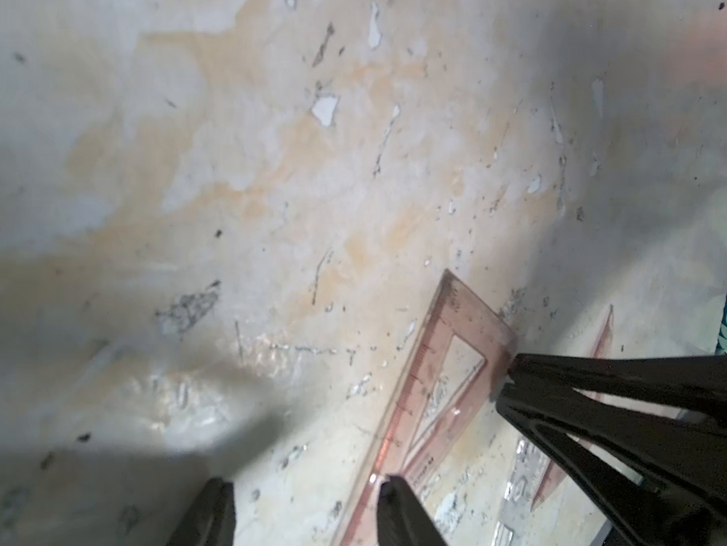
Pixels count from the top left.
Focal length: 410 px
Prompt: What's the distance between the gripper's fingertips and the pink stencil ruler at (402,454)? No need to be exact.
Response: The fingertips are 6 cm from the pink stencil ruler at (402,454).

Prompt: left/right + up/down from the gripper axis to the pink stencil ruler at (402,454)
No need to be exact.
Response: The sideways and vertical offset from the gripper's axis to the pink stencil ruler at (402,454) is 3 cm to the right and 3 cm down.

